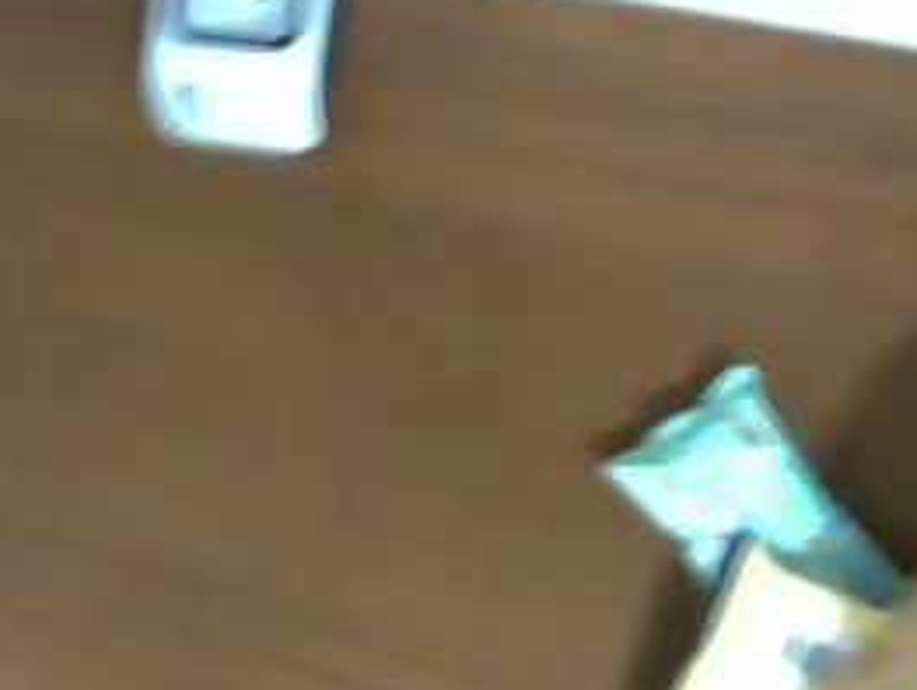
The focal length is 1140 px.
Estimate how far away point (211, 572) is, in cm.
55.4
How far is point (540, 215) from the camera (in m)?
0.612
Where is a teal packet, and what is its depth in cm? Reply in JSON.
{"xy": [719, 481], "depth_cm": 51.3}
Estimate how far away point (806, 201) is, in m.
0.604
